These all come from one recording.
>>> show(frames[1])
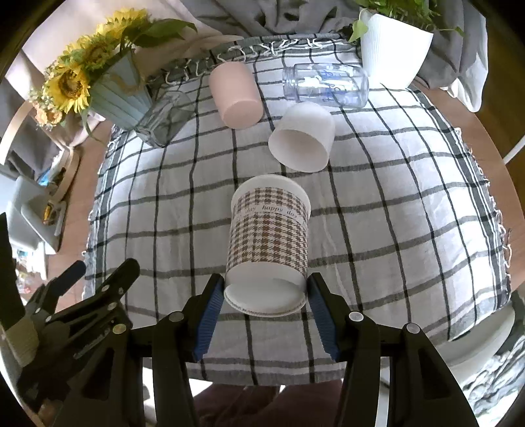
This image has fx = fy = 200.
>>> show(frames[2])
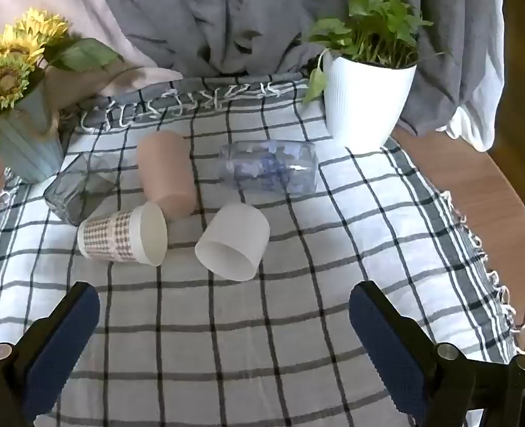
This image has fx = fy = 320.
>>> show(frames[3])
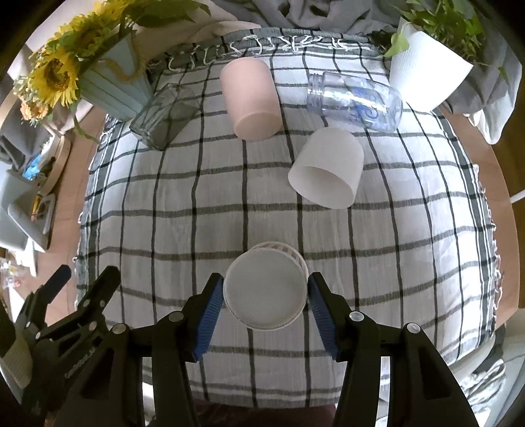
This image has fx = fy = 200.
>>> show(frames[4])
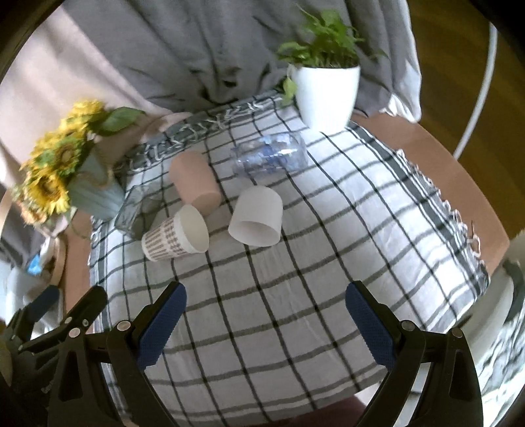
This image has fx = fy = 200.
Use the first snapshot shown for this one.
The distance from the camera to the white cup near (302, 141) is 0.188 meters.
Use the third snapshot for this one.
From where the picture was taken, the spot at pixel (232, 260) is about 0.210 meters away.
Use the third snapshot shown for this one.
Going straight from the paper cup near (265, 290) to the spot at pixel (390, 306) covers 0.163 meters.
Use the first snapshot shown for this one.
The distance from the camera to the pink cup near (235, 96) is 0.223 meters.
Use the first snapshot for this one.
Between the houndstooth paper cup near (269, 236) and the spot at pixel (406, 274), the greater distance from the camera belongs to the spot at pixel (406, 274).
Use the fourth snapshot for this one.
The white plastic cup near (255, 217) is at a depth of 0.237 meters.
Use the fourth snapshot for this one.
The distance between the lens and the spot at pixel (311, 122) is 0.383 meters.
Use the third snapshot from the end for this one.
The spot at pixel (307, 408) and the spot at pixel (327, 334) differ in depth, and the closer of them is the spot at pixel (307, 408).
